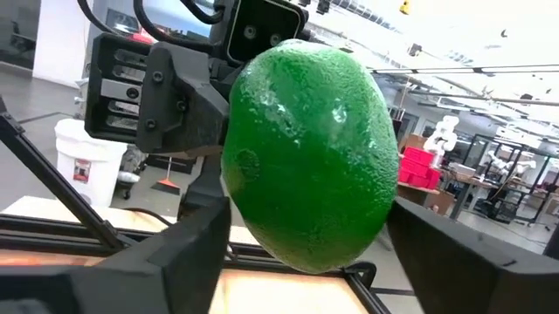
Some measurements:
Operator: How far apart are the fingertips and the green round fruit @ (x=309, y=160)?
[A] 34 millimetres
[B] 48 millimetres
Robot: A
